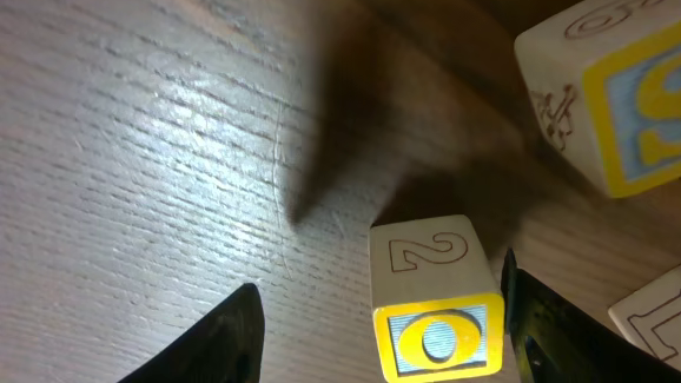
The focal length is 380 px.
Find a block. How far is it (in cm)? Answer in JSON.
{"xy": [438, 310], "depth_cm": 8.8}
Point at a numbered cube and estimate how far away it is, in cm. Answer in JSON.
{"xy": [676, 318], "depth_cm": 11.3}
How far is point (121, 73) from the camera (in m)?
0.086
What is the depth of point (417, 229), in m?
0.105
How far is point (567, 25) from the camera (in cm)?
7.7
